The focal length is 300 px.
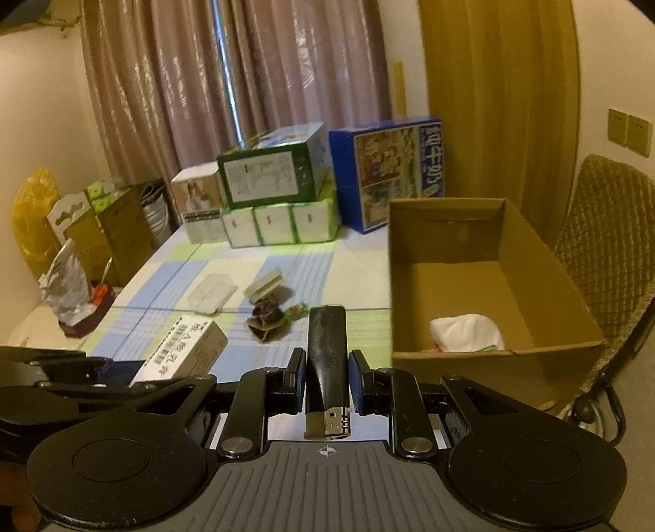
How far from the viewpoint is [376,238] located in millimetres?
652

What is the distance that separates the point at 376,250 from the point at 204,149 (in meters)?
1.419

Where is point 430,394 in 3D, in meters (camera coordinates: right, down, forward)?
(0.031, 0.033, 0.084)

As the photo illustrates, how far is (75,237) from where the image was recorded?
1040mm

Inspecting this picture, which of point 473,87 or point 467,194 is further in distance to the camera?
point 467,194

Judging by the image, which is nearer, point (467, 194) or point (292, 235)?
point (292, 235)

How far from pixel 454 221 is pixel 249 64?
140.0cm

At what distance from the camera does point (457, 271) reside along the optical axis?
1.704 feet

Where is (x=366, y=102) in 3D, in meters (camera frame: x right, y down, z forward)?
(0.199, -0.916, 1.360)

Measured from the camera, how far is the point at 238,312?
0.518 meters

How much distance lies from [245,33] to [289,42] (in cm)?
24.2

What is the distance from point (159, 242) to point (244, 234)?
1209 millimetres

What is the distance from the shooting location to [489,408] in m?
0.072

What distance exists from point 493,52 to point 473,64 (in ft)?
0.246

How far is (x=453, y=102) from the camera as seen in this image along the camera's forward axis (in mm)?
645

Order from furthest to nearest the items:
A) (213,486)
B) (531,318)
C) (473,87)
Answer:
(473,87), (531,318), (213,486)

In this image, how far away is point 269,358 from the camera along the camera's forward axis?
1.398ft

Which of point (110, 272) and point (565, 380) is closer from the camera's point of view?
point (565, 380)

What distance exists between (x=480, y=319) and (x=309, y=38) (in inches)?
59.15

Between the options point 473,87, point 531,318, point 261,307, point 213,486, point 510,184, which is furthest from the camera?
point 510,184

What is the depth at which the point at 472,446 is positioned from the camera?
2.09 inches

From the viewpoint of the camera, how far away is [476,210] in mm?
468

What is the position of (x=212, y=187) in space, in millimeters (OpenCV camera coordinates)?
(-266, -222, 653)
